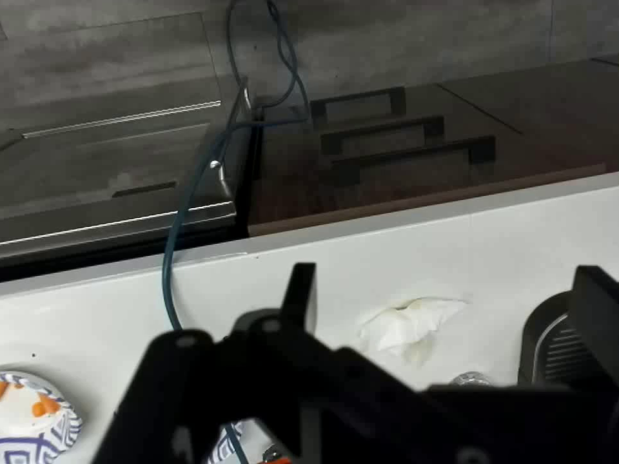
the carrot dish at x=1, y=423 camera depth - 60.9 centimetres.
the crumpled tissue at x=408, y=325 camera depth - 56.0 centimetres.
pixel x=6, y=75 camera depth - 129.3 centimetres.
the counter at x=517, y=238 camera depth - 53.6 centimetres.
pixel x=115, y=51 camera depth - 127.1 centimetres.
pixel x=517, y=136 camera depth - 73.2 centimetres.
